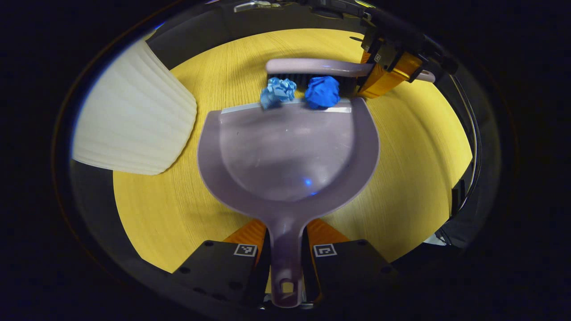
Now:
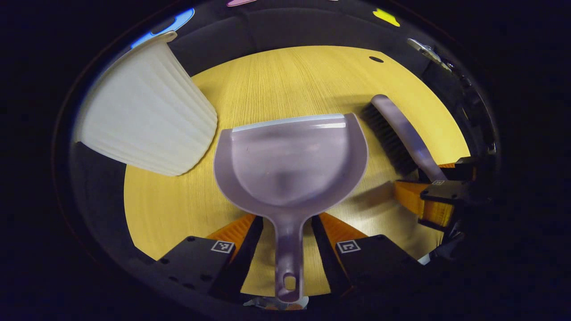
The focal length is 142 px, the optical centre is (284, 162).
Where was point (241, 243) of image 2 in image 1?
on the gripper
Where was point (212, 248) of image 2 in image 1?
on the gripper
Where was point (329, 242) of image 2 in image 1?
on the gripper
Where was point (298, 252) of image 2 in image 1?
on the gripper
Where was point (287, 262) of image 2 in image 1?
on the gripper
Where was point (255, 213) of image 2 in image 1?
on the gripper
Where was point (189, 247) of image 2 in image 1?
on the gripper
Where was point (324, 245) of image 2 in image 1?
on the gripper
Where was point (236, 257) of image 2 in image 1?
on the gripper
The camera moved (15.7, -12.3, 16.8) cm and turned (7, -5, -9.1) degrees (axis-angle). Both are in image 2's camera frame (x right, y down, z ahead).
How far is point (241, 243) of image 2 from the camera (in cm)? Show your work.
Same point in image 1: it moves with the camera, so can't triangulate
Estimated depth ~ 8.0 cm
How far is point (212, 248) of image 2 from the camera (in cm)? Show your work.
Same point in image 1: it moves with the camera, so can't triangulate
Estimated depth ~ 6.5 cm
